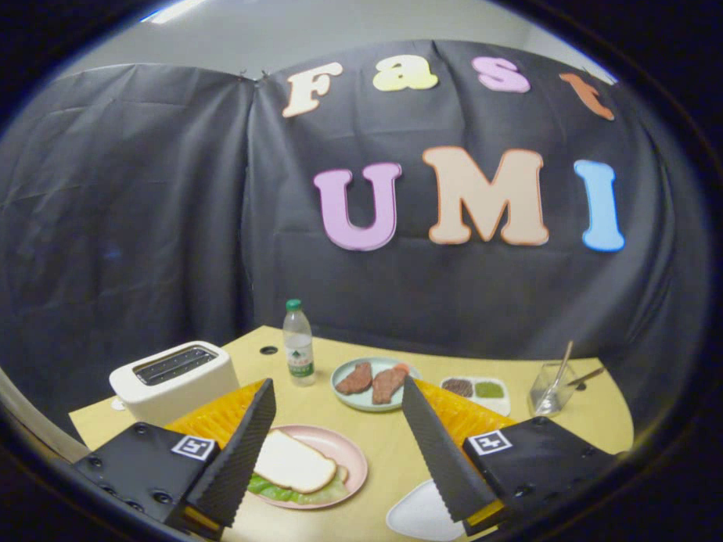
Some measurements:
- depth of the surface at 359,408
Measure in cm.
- 41.9 centimetres
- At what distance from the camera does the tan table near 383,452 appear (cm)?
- 31.1 centimetres
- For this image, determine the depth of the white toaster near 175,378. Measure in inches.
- 10.2 inches
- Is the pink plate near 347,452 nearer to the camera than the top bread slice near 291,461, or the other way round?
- the top bread slice
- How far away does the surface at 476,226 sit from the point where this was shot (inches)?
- 24.6 inches
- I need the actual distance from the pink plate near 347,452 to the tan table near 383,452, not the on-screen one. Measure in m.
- 0.060 metres
